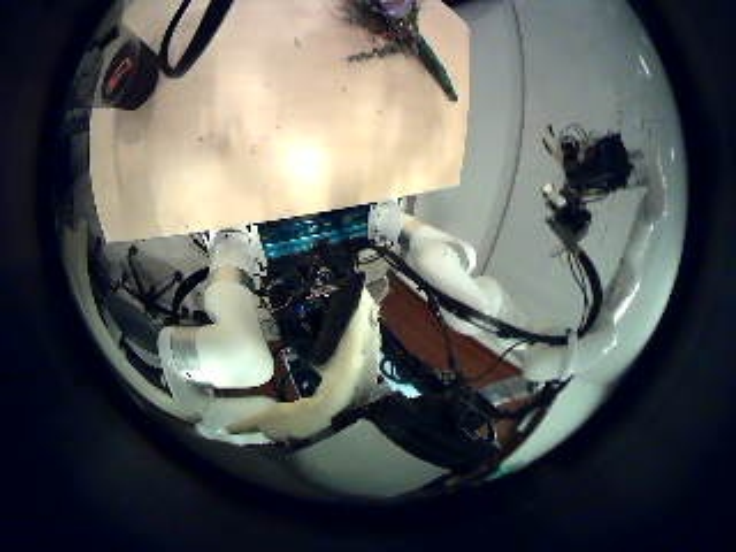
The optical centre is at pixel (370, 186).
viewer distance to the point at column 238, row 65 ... 227 millimeters
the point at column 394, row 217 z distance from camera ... 516 millimeters
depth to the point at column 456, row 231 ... 1241 millimeters
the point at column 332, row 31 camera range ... 297 millimeters
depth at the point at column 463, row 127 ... 659 millimeters
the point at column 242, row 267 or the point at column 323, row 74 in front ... the point at column 242, row 267
